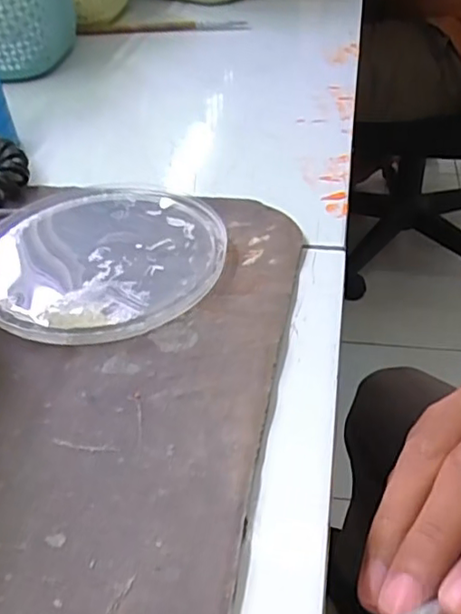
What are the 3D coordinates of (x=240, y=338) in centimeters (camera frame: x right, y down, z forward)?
(0.4, 1.2, 21.7)

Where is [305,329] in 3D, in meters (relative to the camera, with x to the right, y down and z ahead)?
(0.029, 0.009, 0.225)

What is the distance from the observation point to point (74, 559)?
15.8 cm

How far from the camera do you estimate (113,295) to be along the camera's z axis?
232 mm

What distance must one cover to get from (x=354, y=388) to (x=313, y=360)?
1.11 meters

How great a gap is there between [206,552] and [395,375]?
19.05 inches

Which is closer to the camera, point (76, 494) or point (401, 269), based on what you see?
point (76, 494)

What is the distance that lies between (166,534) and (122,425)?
1.64 inches

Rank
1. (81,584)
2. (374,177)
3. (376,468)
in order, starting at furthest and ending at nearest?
(374,177) > (376,468) > (81,584)

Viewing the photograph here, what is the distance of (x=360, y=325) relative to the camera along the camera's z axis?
51.86 inches

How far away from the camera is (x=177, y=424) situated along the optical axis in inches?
7.49

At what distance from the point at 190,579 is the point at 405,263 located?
4.461 ft

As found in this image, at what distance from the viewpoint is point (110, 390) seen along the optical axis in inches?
7.98

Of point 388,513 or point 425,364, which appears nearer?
point 388,513

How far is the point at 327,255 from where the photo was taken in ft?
0.86

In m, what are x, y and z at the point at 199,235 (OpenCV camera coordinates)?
(-0.013, -0.031, 0.262)

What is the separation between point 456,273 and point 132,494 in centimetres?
137.7

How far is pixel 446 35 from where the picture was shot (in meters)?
1.09

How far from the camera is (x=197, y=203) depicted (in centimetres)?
28.6

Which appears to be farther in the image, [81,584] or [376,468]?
[376,468]

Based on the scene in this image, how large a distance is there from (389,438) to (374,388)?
0.06 meters

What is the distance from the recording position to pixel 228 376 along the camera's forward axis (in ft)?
0.67

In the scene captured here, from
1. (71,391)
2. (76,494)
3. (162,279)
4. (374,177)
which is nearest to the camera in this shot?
(76,494)
